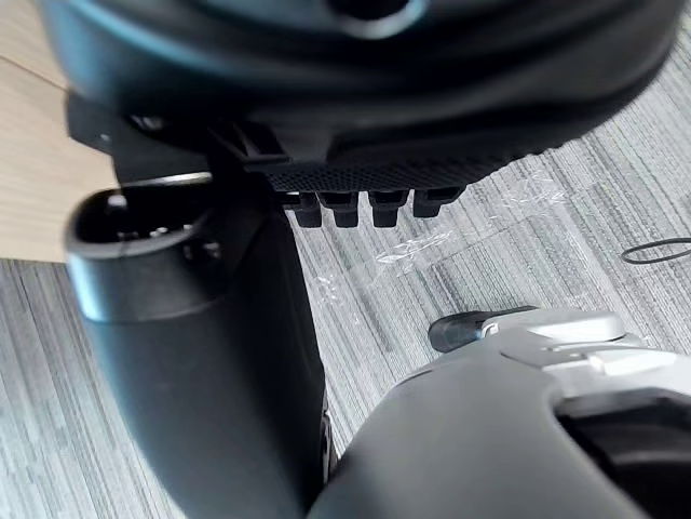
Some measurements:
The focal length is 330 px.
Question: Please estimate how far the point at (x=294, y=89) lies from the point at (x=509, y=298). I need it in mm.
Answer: approximately 605 mm

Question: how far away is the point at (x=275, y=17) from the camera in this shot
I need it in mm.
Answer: approximately 38 mm

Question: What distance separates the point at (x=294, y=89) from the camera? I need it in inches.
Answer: approximately 1.8 in

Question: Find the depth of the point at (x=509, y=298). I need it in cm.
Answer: approximately 57.3 cm

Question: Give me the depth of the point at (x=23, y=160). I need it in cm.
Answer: approximately 41.6 cm

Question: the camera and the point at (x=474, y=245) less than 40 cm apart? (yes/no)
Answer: no

